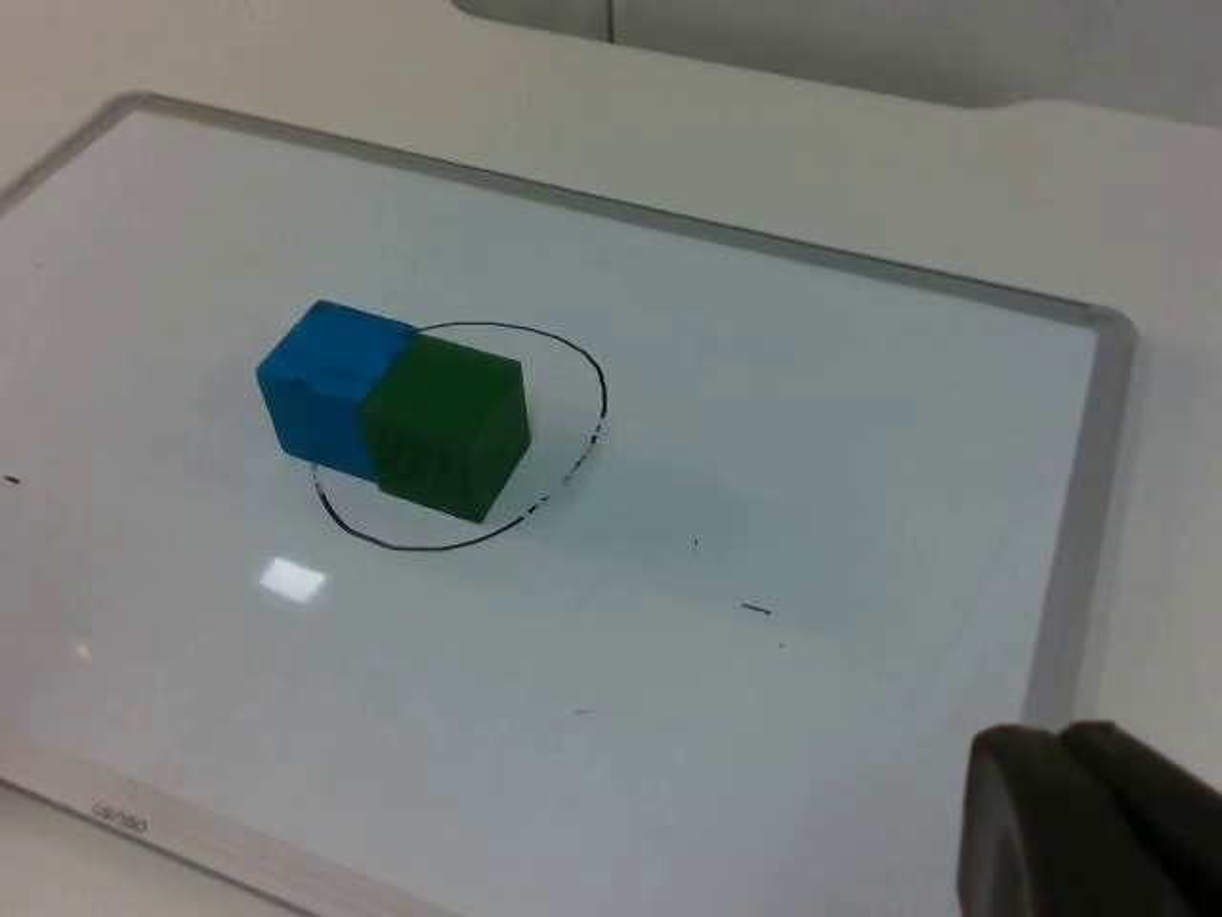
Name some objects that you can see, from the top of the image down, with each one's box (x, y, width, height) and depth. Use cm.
1. whiteboard: [0, 97, 1132, 820]; 46.9 cm
2. blue cube: [256, 300, 162, 180]; 45.6 cm
3. green cube: [361, 334, 170, 188]; 44.3 cm

